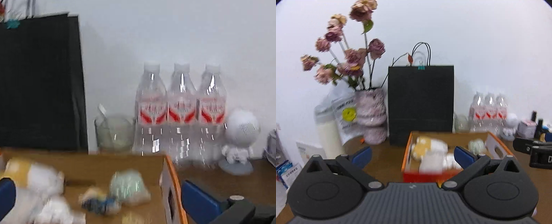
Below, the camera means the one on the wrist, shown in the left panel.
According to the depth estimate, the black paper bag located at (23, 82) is 0.46 meters from the camera.
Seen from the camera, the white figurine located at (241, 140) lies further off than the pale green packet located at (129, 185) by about 0.11 meters.
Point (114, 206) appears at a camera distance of 0.41 meters.
